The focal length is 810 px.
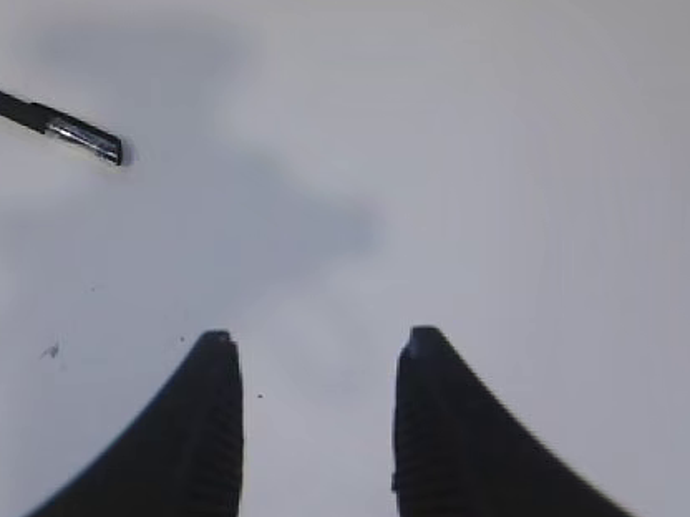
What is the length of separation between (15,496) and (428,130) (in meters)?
0.250

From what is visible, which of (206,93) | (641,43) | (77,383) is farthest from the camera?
(641,43)

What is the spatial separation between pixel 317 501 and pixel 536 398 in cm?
11.0

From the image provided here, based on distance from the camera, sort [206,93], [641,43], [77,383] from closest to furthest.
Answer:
1. [77,383]
2. [206,93]
3. [641,43]

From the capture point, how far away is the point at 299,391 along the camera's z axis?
14.77 inches

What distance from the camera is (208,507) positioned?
0.090 metres

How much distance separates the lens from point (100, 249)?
0.376 metres

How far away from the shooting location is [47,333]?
0.368 metres

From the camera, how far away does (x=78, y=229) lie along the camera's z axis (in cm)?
37.6

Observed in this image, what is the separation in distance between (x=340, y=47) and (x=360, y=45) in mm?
10

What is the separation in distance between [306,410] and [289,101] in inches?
5.80

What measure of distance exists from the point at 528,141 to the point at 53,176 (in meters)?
0.231

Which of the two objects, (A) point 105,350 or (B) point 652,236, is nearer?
(A) point 105,350

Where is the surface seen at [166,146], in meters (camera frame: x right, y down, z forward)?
(-0.086, -0.054, 0.387)

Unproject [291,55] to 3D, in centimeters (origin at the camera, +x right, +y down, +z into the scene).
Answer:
(-2.7, -10.2, 40.1)

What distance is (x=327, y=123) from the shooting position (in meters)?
0.397

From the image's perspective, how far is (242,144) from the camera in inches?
15.38

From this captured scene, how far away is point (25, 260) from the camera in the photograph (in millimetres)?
371

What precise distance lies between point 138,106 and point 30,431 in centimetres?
15.5

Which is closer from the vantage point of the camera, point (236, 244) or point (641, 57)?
point (236, 244)

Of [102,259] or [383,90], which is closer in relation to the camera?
[102,259]

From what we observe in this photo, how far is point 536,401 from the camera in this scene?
386 millimetres

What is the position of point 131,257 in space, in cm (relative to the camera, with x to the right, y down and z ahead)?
(-9.9, 0.0, 37.7)
